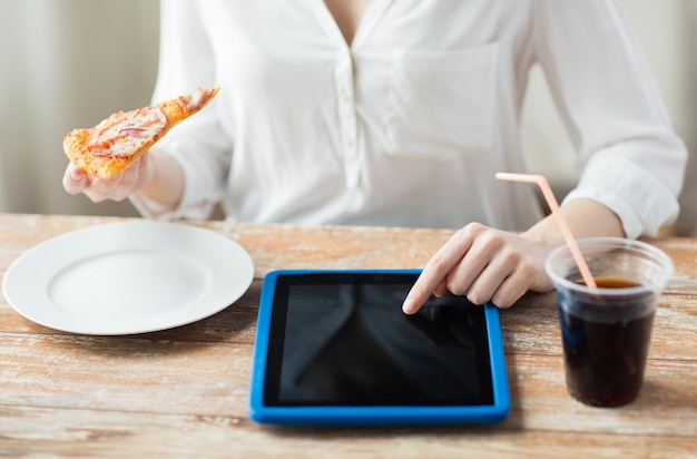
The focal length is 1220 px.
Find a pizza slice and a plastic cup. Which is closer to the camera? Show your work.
Pizza slice: pixel (129, 134), depth ≈ 112.4 cm
Plastic cup: pixel (607, 315), depth ≈ 88.4 cm
Comparison: 88.4 < 112.4
Closer: plastic cup
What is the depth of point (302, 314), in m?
1.039
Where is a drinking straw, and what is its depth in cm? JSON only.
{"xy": [559, 220], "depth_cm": 92.5}
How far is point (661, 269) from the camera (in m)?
0.921
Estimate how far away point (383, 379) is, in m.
0.948
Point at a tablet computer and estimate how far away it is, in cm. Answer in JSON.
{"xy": [372, 354], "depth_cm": 97.9}
